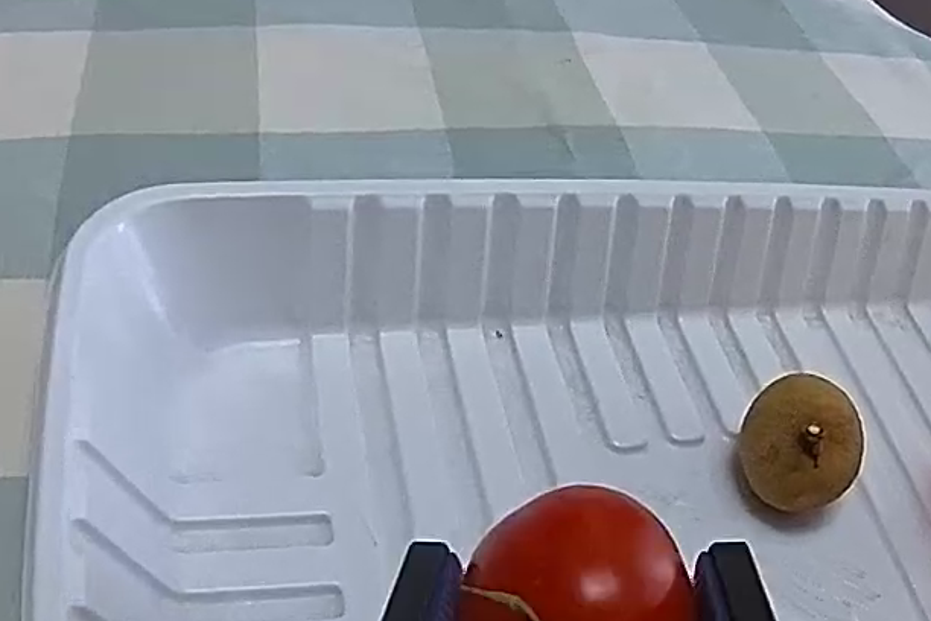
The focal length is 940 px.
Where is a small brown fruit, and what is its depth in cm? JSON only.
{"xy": [803, 440], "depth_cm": 19.0}
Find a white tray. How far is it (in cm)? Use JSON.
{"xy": [288, 385], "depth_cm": 19.5}
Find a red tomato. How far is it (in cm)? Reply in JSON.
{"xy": [601, 571], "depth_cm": 10.7}
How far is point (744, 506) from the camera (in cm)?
20.1
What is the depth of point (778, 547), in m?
0.196
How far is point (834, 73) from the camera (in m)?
0.344
